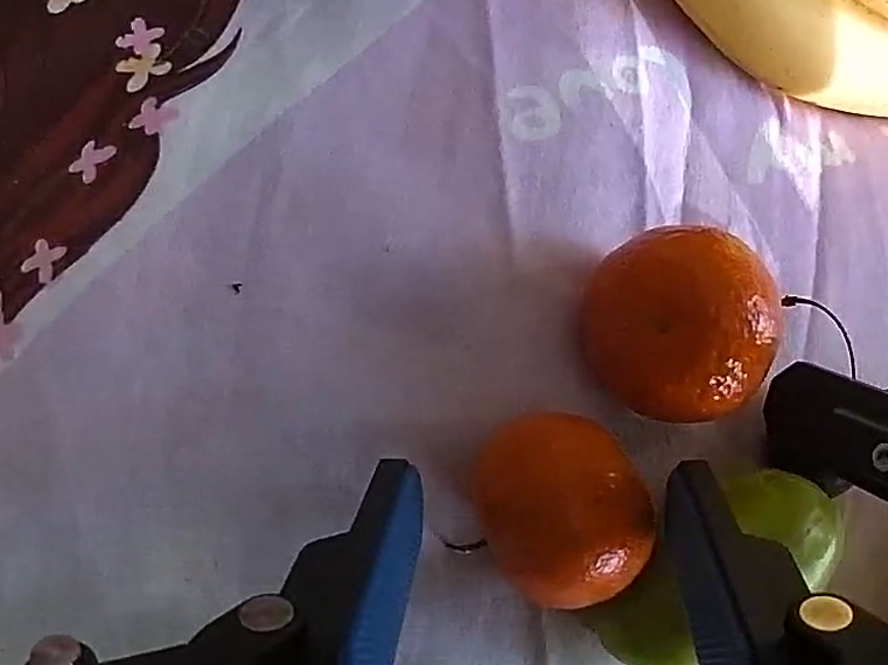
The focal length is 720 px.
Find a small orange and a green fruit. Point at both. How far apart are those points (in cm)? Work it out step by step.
Small orange: pixel (679, 313), depth ≈ 13.0 cm
Green fruit: pixel (641, 624), depth ≈ 12.3 cm
Difference in the image plane ≈ 5.8 cm
Depth difference = 13.0 - 12.3 = 0.7 cm
Straight-line distance = √(difference in the image plane² + depth difference²) = √(5.8² + 0.7²) = 5.8 cm
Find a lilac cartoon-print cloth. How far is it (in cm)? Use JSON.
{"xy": [57, 214], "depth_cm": 12.7}
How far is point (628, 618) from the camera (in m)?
0.124
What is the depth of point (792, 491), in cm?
13.4
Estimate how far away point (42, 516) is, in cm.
11.1
